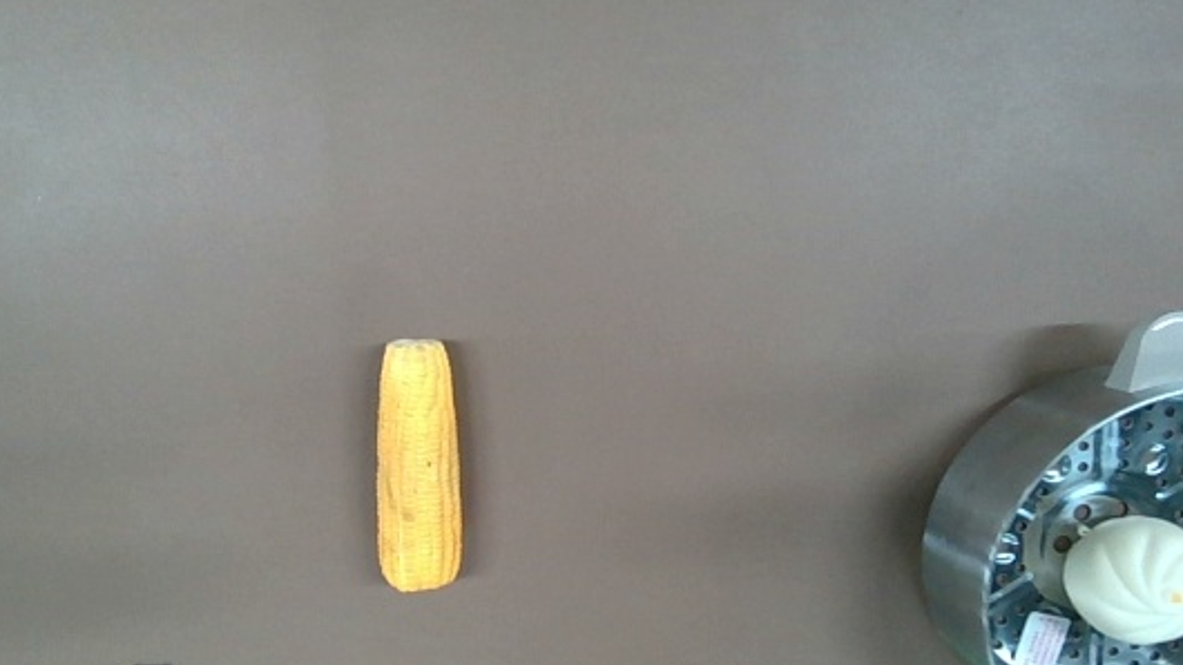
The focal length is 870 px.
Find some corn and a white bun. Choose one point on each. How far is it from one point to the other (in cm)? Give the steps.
Corn: at (418, 494), depth ≈ 51.2 cm
White bun: at (1123, 579), depth ≈ 52.0 cm
Difference in the image plane ≈ 43.1 cm
Depth difference = 52.0 − 51.2 = 0.8 cm
Total distance = √(difference in the image plane² + depth difference²) = √(43.1² + 0.8²) = 43.1 cm
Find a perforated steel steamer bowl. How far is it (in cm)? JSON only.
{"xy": [969, 554], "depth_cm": 49.8}
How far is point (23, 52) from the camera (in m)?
0.509
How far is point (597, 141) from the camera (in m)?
0.516
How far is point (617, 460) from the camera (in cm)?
55.1
